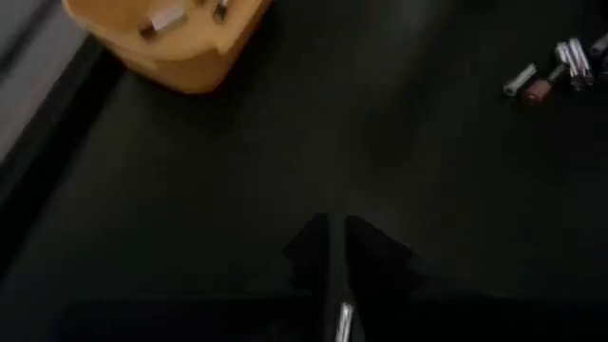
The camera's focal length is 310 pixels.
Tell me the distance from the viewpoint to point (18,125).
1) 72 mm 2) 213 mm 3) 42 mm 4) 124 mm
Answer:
2)
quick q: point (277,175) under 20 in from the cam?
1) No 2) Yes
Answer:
2)
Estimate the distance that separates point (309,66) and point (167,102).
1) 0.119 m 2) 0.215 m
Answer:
1)
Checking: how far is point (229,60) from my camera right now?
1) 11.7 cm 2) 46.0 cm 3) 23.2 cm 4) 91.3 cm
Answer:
3)
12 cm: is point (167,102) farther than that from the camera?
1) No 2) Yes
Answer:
2)
